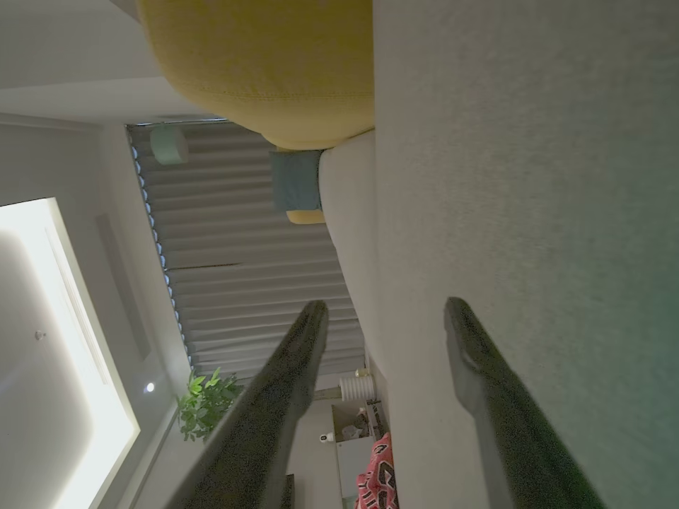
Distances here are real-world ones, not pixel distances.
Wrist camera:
| distance the spot at (19, 143) to the spot at (509, 226) | 3.5 meters |
| the spot at (66, 22) distance from the spot at (431, 441) | 2.2 meters |
| the spot at (146, 311) depth value | 4.0 meters |
